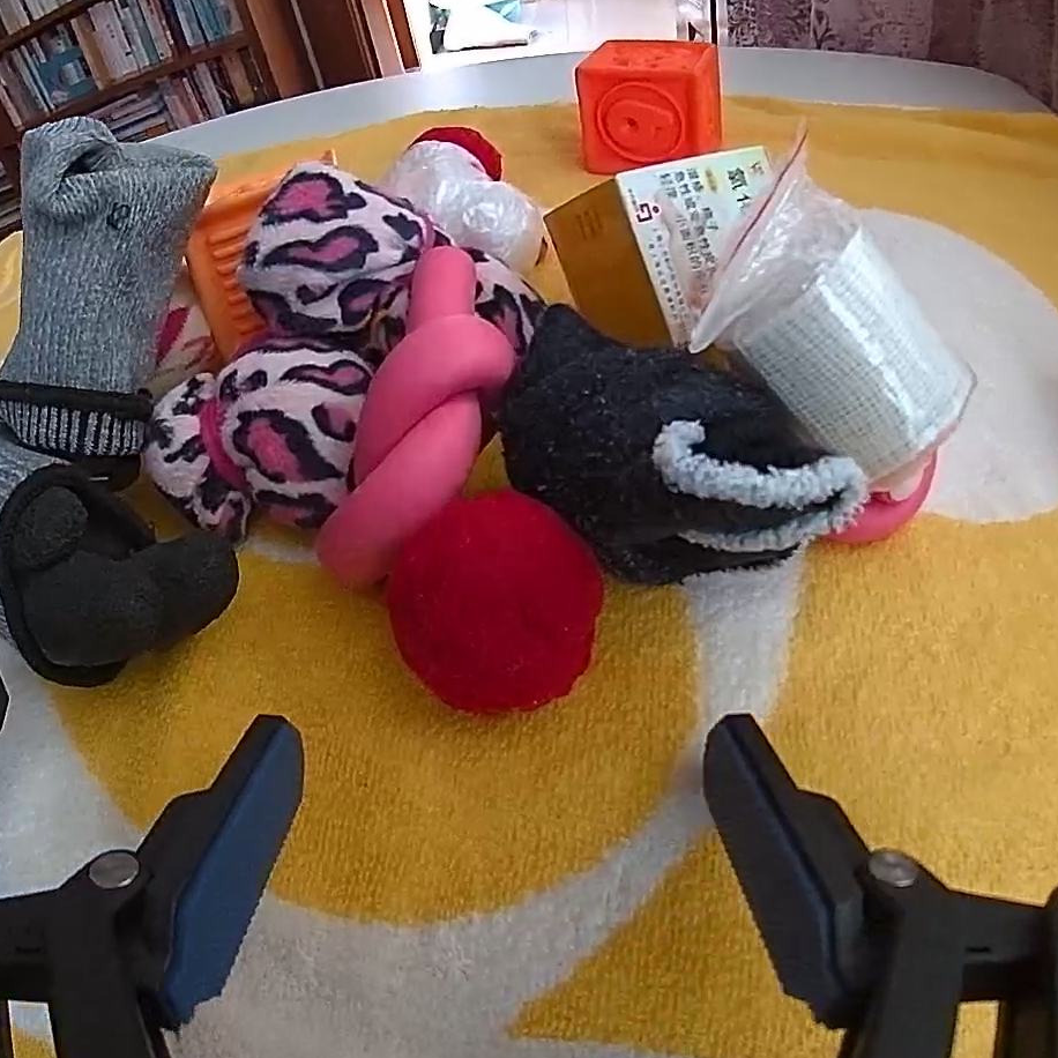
What is the 3D position of the red pompom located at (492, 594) relative to the camera, given as x, y, z in centimeters with axes x forward, y right, z down? (12.2, -0.2, 0.9)
Hey, could you tell me where the grey sock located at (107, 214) sits relative to the gripper camera? Give me x, y, z in centimeters, with the axes defined as x forward, y right, z down. (13.6, -9.3, -7.8)
